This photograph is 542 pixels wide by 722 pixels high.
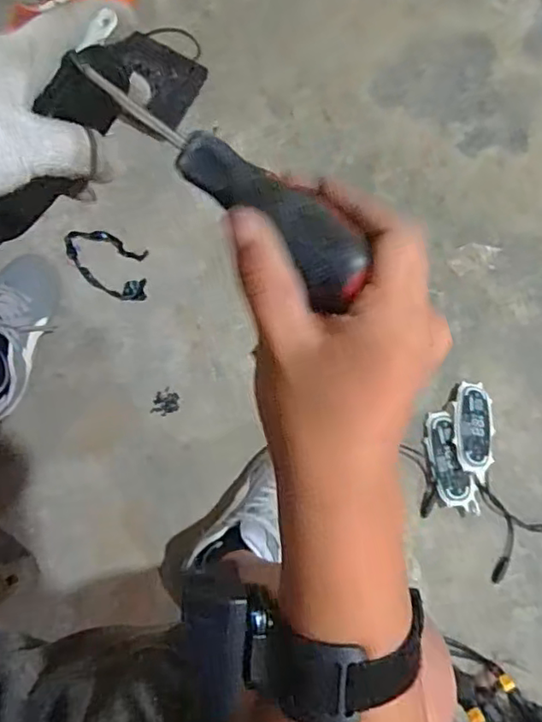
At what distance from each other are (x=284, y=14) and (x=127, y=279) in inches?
19.93

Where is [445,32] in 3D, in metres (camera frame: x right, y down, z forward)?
(0.284, -0.540, 0.995)

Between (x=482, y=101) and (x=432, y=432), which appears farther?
(x=482, y=101)

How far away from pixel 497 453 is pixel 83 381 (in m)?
0.599

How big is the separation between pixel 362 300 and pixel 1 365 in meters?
0.633

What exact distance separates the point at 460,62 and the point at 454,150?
15.3 centimetres

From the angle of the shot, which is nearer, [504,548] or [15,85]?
[15,85]

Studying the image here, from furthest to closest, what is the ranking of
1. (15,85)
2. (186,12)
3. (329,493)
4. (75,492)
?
(186,12) → (75,492) → (15,85) → (329,493)

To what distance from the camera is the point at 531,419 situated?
90.2 cm

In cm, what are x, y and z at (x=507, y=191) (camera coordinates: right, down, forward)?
(36.4, -26.5, 96.4)

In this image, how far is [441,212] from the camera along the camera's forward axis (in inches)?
37.11

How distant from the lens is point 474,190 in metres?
0.958

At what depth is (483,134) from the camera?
3.204 feet

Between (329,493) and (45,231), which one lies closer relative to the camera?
(329,493)

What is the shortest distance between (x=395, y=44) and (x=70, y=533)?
90.3 centimetres

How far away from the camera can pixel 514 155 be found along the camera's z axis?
0.974 meters

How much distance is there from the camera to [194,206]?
2.915 ft

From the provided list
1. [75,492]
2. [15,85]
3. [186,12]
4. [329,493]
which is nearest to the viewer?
[329,493]

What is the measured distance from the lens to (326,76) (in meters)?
0.956

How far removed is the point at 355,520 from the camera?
0.252 m

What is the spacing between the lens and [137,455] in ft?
2.739

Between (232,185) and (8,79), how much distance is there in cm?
13.2

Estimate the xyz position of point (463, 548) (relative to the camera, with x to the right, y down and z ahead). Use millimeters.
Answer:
(255, 250, 849)
